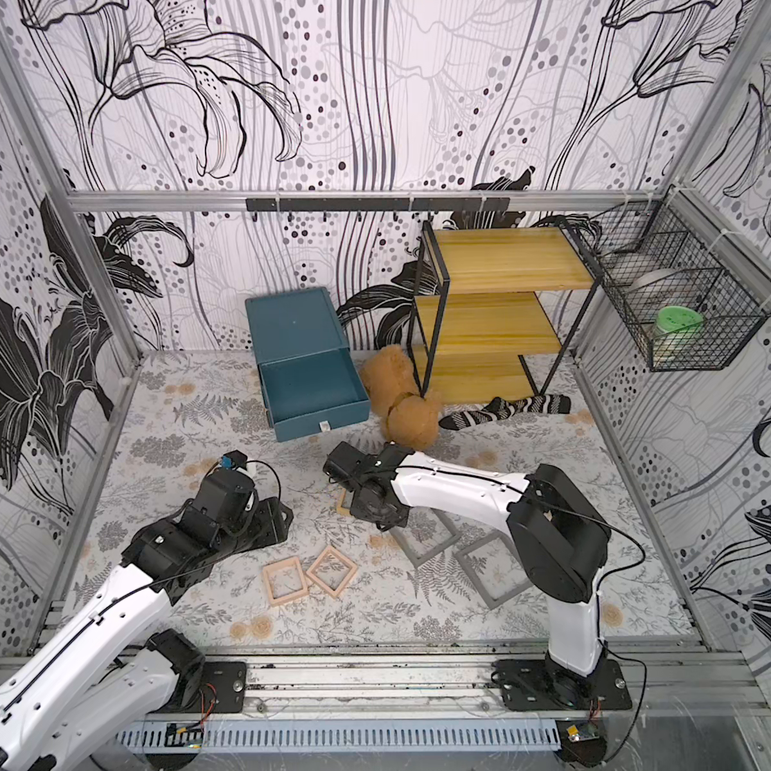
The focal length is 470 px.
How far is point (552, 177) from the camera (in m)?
0.929
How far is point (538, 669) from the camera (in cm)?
76.0
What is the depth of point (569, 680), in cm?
65.2
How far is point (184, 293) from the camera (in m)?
1.133
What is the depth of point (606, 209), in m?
0.942
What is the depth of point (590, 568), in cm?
50.6
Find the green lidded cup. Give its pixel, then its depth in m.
(677, 329), 0.732 m
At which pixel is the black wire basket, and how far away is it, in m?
(692, 297), 0.906 m
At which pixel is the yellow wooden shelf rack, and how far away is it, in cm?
(553, 264), 94.3 cm
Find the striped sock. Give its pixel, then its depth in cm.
(498, 408), 110.1 cm
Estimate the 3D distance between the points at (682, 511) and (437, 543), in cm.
48.7
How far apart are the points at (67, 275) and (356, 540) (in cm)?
80.3
